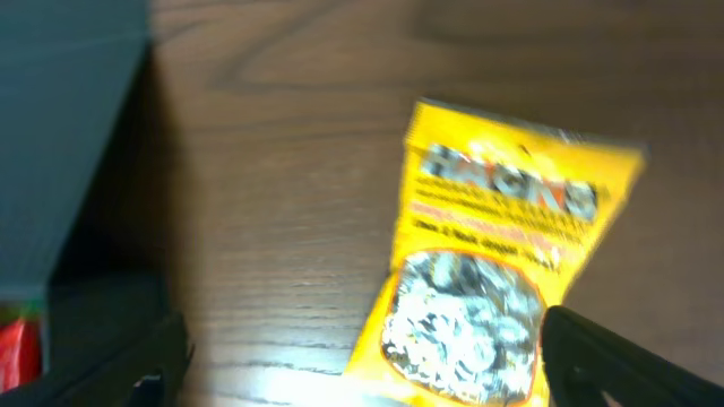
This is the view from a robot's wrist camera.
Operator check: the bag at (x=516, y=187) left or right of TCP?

Easy: right.

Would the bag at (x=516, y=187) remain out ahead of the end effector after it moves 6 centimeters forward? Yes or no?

yes

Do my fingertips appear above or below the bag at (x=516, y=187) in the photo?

The fingertips appear below the bag at (x=516, y=187) in the photo.

